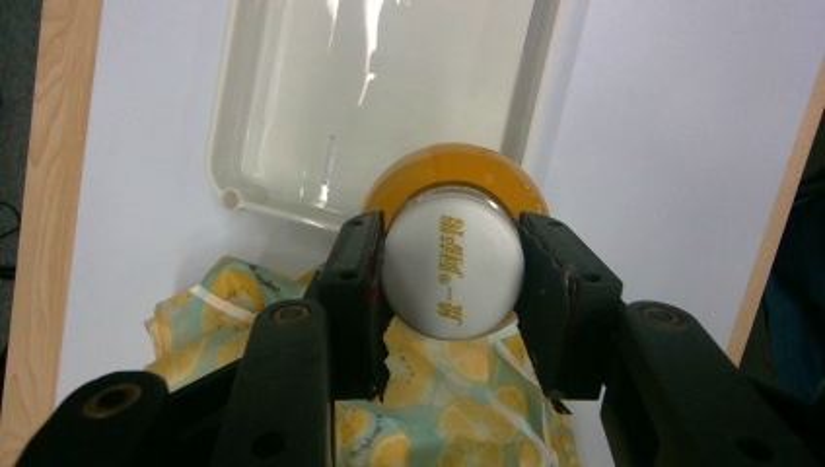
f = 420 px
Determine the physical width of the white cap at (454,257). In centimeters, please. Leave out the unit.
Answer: 3.0
